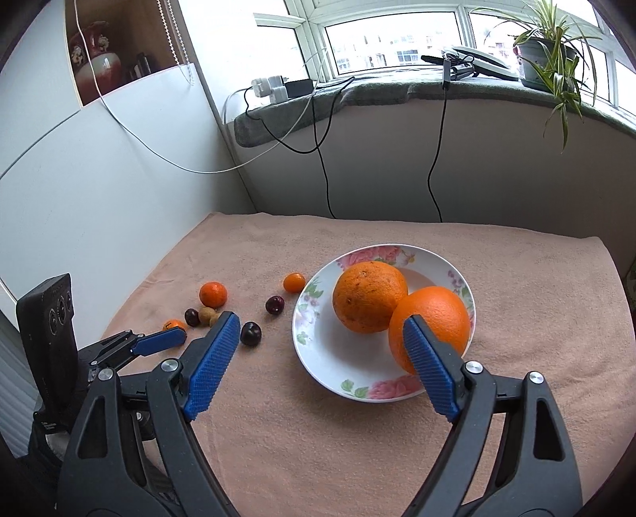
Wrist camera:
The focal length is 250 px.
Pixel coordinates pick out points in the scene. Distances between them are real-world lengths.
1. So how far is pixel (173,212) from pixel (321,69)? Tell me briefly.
About 38.4 inches, straight-line.
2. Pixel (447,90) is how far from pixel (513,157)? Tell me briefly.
Somewhere around 6.5 inches.
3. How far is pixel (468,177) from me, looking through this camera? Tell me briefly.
14.8 inches, roughly.
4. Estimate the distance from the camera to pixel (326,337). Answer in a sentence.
I'd estimate 9.1 inches.
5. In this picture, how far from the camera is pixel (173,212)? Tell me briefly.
Roughly 18.4 inches.
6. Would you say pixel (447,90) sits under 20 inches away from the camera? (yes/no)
yes
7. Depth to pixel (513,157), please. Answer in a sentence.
It's about 12.1 inches away.
